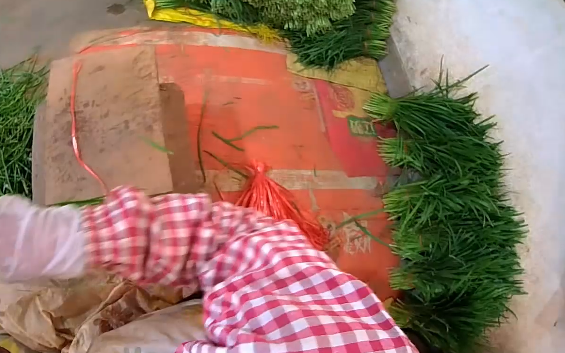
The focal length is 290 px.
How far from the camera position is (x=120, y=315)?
30.2 cm

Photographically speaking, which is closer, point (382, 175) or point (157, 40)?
point (157, 40)

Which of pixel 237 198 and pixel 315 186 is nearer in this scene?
pixel 237 198

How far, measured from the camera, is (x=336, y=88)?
1140mm

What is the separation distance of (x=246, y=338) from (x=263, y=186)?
0.703 metres

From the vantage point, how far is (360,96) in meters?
1.196

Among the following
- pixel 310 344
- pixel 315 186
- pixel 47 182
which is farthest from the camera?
pixel 315 186

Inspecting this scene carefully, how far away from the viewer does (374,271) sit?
995mm

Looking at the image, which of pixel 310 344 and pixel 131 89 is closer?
pixel 310 344

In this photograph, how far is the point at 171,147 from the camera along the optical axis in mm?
676

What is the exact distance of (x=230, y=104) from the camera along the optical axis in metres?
0.912

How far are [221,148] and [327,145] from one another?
384 mm

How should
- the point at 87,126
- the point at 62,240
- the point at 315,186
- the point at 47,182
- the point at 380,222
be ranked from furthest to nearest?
the point at 380,222 → the point at 315,186 → the point at 87,126 → the point at 47,182 → the point at 62,240

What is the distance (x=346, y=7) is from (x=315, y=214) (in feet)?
2.699

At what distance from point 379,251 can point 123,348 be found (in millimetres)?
976

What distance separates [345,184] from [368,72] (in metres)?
0.608

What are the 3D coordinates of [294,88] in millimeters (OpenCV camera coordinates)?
(48, -327, 1040)

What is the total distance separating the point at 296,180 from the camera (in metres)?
0.944

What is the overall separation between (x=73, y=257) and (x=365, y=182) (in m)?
1.017

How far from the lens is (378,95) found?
112.6 cm

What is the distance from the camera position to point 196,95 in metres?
0.888

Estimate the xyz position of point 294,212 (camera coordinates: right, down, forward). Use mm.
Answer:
(37, 108, 872)

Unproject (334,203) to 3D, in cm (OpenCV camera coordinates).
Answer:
(17.9, 9.1, 98.3)
